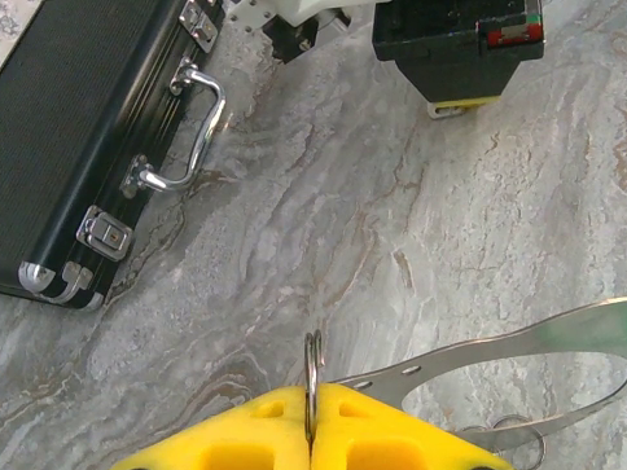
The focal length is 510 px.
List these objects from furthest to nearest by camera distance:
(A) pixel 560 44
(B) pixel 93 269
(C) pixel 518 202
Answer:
1. (B) pixel 93 269
2. (A) pixel 560 44
3. (C) pixel 518 202

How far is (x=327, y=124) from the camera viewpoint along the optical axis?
35.1 cm

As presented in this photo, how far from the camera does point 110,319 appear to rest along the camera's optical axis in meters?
0.355

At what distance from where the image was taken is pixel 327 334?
0.281 meters

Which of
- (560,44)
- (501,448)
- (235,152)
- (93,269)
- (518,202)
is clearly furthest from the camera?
(235,152)

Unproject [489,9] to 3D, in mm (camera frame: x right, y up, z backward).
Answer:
(70, 90, -201)

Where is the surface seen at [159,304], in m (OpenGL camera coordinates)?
(-0.104, -0.047, -0.342)

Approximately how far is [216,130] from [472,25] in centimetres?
24.1

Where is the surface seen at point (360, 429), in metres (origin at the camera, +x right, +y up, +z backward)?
(0.007, -0.028, -0.074)

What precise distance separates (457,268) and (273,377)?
116mm

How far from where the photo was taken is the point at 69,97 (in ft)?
1.273

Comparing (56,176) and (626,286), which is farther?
(56,176)

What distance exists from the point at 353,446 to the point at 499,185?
0.235m

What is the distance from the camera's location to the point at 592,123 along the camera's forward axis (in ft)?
0.891

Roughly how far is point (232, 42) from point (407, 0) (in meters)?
0.262

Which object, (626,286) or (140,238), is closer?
(626,286)

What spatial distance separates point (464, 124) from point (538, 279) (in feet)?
0.346

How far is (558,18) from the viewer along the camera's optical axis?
31.0 cm

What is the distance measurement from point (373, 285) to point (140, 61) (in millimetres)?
246

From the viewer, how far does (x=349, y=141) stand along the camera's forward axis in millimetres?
336

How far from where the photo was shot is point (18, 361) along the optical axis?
0.374m

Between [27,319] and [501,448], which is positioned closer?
[501,448]

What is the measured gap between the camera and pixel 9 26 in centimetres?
63.5
